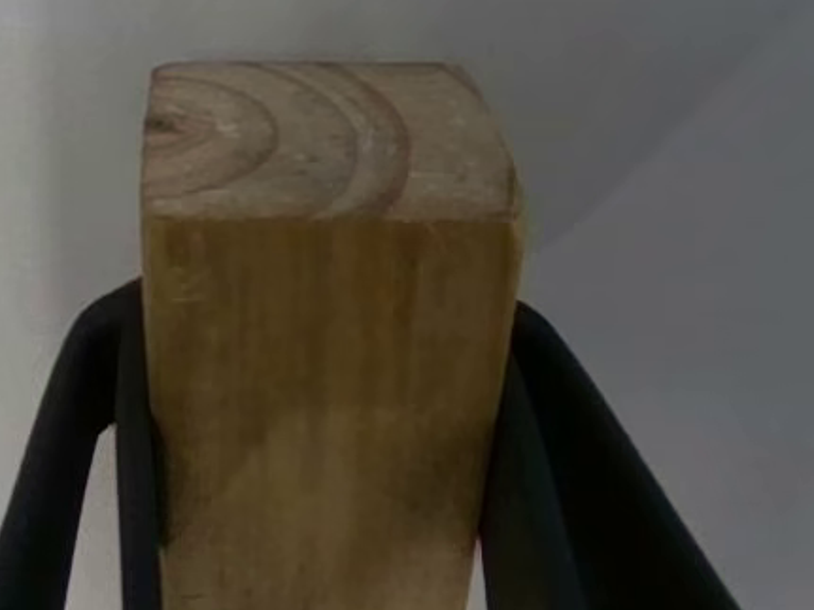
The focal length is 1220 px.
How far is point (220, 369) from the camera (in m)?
0.101
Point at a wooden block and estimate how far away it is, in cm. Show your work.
Pixel: (333, 195)
Endpoints: (152, 395), (497, 395)
Apparent span = 497 − 152 = 345 px
Real span ≈ 2.9 cm
Distance from the camera = focal length × real span ÷ apparent span = 1220 × 2.9 ÷ 345 = 10.3 cm
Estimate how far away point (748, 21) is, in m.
0.112
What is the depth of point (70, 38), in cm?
12.1
